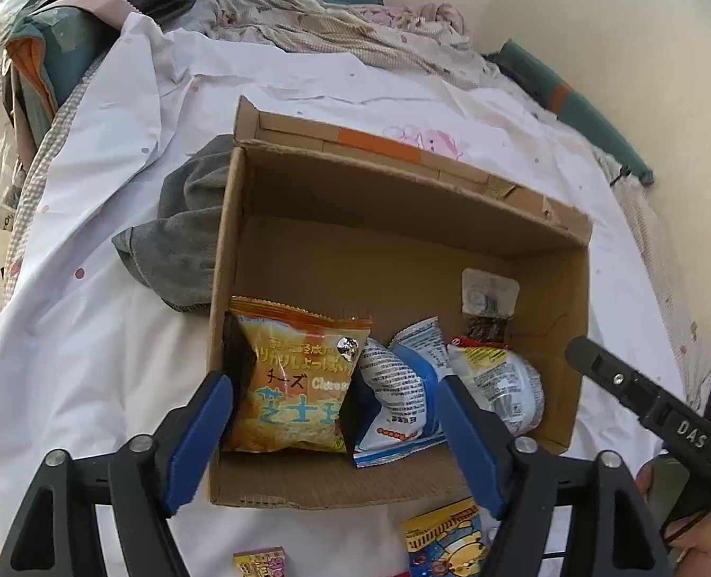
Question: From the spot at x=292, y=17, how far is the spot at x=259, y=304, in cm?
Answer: 98.4 centimeters.

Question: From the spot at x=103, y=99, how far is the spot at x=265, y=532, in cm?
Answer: 48.1 centimeters.

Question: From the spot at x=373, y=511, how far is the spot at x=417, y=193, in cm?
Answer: 23.5 centimeters.

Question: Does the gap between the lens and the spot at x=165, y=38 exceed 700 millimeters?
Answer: No.

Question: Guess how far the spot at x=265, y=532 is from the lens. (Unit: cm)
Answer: 18.1 centimeters.

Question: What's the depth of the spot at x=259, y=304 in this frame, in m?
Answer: 0.184 meters.

